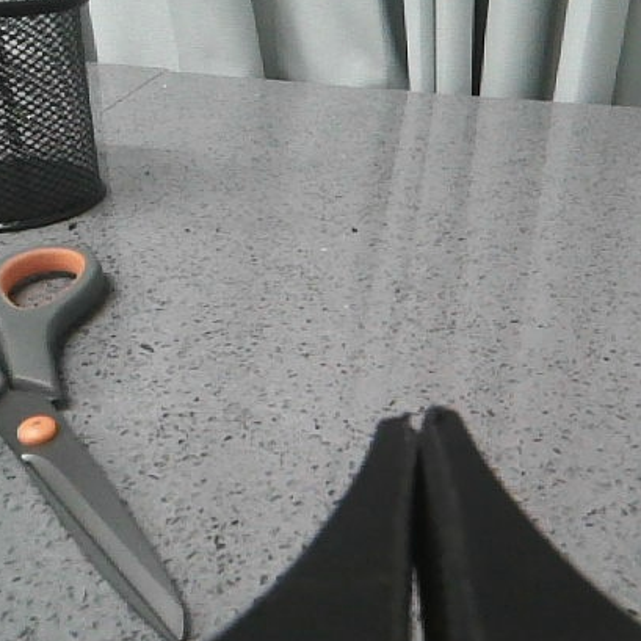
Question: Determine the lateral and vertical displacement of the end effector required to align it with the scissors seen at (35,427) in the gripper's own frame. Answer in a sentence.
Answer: The alignment correction needed for the scissors seen at (35,427) in the gripper's own frame is 10.8 cm to the left and 4.8 cm down.

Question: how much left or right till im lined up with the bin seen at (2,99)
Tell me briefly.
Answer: For the bin seen at (2,99): 17.1 cm to the left.

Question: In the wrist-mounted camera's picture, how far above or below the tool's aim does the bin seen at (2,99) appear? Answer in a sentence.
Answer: Go 2.2 cm up.

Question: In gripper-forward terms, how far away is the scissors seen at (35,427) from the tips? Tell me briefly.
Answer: Close to 8.9 cm.

